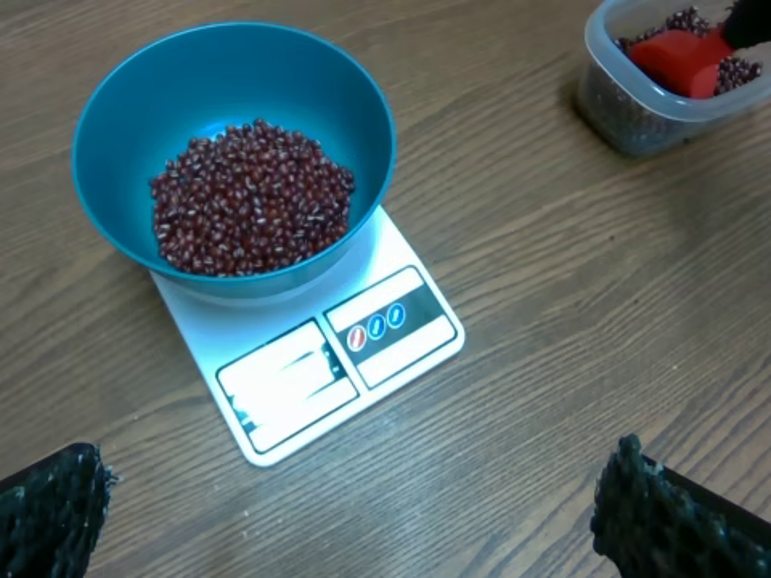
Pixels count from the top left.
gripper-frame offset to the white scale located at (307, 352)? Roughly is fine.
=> Left 3 cm, down 10 cm, forward 19 cm.
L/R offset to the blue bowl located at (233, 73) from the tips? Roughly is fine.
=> Left 8 cm.
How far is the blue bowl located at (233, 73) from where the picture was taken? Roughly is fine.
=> 33 cm.
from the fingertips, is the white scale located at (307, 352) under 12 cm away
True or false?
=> False.
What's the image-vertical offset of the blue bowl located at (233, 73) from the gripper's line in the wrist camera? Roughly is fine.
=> Up 5 cm.
